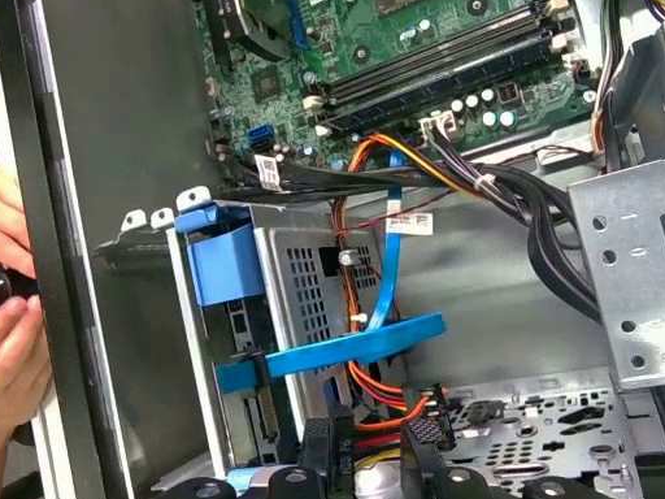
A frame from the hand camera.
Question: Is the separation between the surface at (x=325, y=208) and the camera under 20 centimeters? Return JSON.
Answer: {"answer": false}

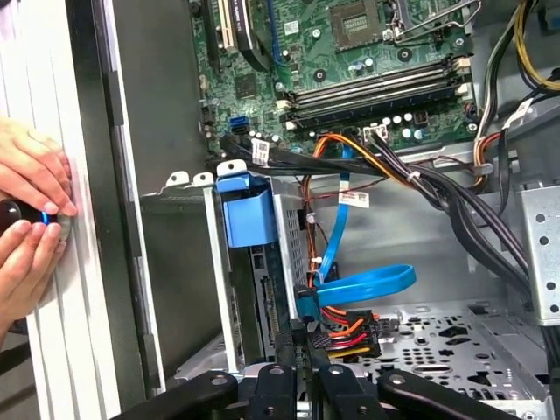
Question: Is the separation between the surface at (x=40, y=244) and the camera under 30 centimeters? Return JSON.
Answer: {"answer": false}

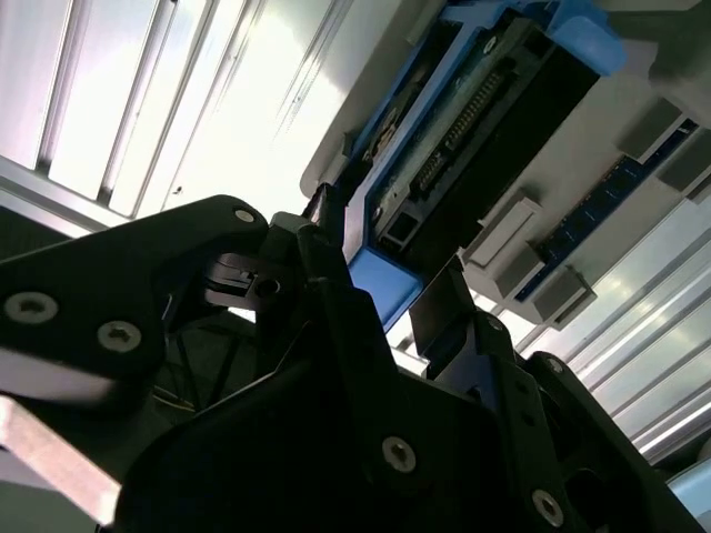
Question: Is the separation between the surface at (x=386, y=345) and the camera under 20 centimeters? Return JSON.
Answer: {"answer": true}

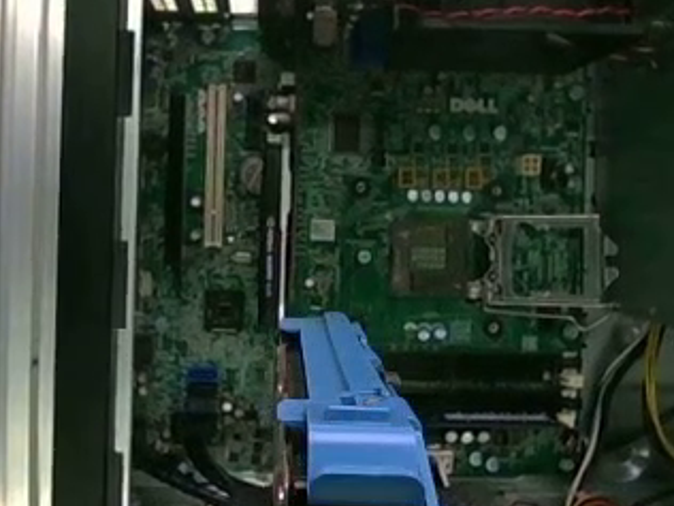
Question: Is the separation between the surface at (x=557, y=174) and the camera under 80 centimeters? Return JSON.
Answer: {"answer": true}

